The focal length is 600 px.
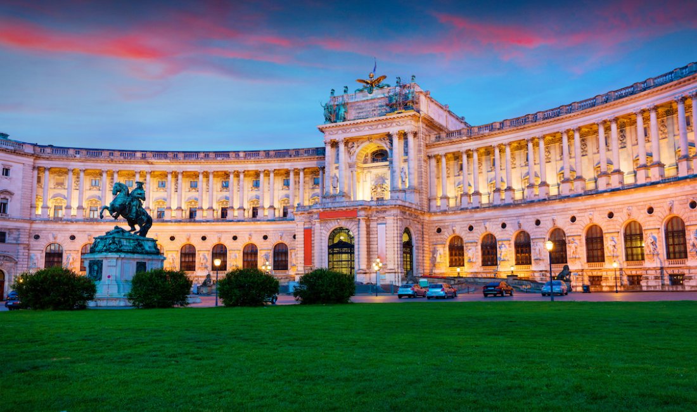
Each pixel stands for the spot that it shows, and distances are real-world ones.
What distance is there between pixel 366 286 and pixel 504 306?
35.8 meters

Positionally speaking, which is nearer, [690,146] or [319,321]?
[319,321]

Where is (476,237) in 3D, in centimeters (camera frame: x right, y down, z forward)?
(1601, 391, 7438)

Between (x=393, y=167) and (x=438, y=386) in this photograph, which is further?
(x=393, y=167)

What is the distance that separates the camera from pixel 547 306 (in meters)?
30.0

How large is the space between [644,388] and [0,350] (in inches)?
570

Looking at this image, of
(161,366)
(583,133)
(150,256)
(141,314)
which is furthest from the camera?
(583,133)

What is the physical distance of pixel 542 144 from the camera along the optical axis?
7081 centimetres

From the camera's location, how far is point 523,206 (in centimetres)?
7050

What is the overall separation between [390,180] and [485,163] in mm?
12767

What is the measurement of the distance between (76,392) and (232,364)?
3.35 metres

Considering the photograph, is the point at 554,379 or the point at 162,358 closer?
the point at 554,379

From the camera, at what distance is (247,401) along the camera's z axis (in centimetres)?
936

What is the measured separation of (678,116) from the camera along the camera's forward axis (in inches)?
2297

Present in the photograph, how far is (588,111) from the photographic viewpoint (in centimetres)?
6612

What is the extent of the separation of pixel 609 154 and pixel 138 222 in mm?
50877

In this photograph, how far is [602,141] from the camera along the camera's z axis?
213 feet

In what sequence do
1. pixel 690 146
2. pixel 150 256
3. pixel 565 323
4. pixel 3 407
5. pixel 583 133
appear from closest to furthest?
pixel 3 407 < pixel 565 323 < pixel 150 256 < pixel 690 146 < pixel 583 133

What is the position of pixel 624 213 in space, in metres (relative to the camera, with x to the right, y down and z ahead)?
(28.01, 0.80, 60.50)

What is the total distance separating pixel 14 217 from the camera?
7994cm

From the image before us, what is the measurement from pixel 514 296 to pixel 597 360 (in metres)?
37.9

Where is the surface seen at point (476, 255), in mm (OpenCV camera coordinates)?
(15906, 6196, 74250)

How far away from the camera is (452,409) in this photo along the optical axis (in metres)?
8.70
